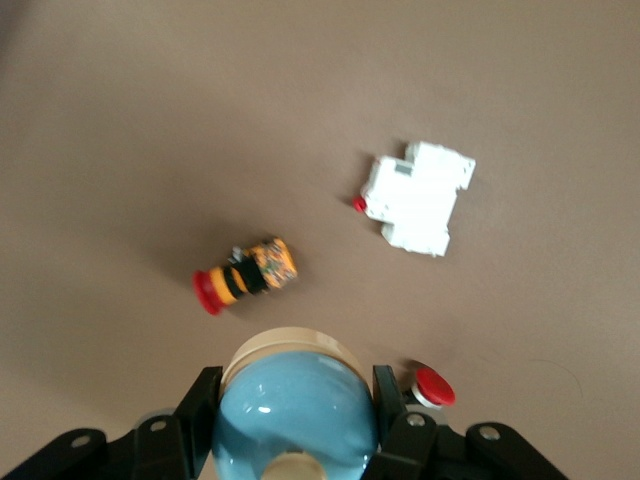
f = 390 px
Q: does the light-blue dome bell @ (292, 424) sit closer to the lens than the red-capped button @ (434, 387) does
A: Yep.
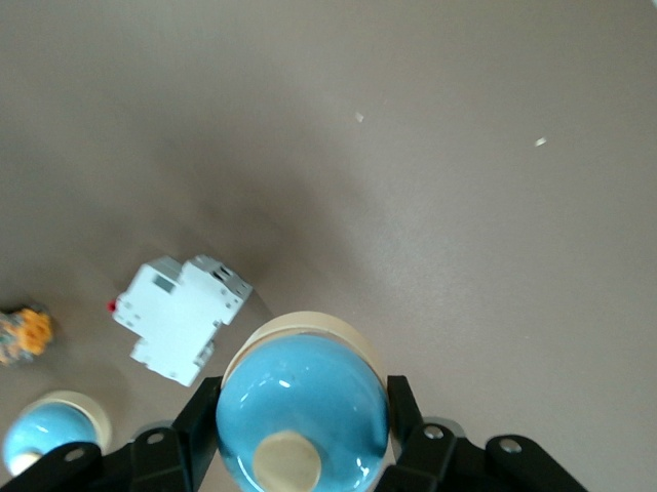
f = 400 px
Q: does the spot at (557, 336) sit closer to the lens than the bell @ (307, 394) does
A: Nope.
